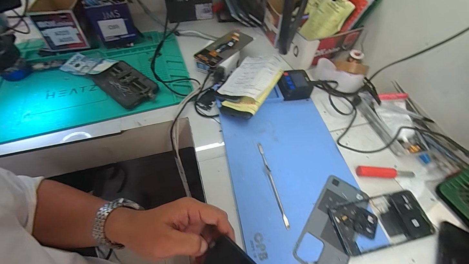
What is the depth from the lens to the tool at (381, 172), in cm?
40.3
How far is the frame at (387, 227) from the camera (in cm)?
35.3
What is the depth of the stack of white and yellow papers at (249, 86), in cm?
48.7
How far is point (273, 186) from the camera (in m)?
0.379
